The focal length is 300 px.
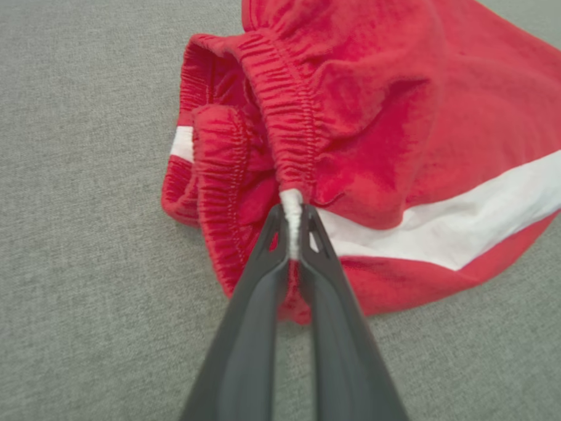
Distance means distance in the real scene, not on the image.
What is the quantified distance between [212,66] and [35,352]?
14.3 centimetres

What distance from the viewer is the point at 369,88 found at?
0.099m

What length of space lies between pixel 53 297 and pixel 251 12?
0.144m

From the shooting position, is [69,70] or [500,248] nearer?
[500,248]

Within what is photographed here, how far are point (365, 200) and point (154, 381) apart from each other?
4.06 inches

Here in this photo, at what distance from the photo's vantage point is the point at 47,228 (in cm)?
13.3

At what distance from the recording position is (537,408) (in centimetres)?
12.6

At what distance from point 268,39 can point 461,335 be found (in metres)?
0.150

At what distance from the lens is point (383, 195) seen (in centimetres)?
11.0

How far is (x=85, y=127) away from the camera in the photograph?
161mm

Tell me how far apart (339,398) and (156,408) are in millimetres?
87

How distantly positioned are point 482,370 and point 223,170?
0.455 feet

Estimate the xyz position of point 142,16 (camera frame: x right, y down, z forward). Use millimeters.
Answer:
(-108, -151, 225)

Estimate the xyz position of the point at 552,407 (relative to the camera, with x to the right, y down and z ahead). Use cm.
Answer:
(12.0, 8.7, 12.7)

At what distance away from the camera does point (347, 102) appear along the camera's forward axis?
0.336 ft

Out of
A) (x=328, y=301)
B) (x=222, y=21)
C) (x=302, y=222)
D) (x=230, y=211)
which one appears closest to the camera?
(x=328, y=301)

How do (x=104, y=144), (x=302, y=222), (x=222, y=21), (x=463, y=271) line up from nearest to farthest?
1. (x=302, y=222)
2. (x=463, y=271)
3. (x=104, y=144)
4. (x=222, y=21)

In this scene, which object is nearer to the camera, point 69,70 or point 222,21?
point 69,70

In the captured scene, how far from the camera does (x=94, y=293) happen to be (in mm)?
123

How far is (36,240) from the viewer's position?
130 millimetres

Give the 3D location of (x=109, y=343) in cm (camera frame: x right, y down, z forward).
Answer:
(-6.5, 5.1, 11.6)

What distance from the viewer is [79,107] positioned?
16.8cm
